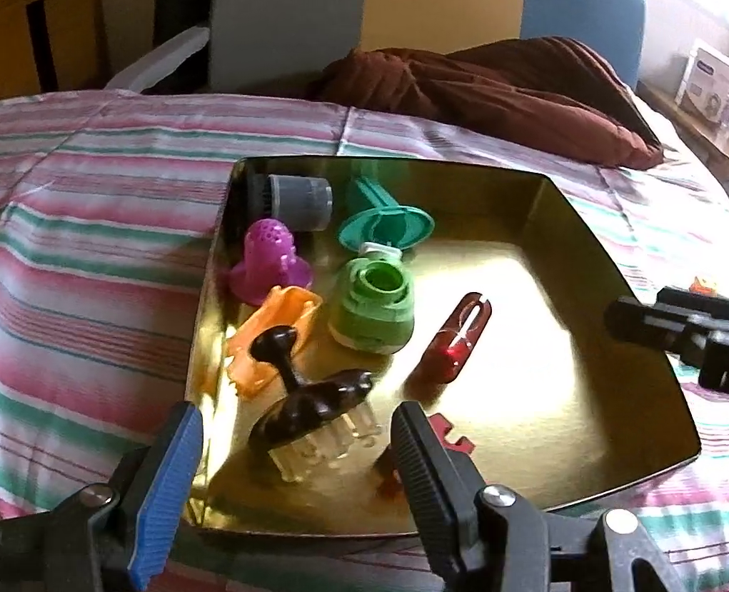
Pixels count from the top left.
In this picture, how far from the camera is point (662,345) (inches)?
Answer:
About 6.2 inches.
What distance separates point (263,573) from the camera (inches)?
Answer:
About 7.0 inches.
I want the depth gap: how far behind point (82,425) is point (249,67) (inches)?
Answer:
About 29.7 inches.
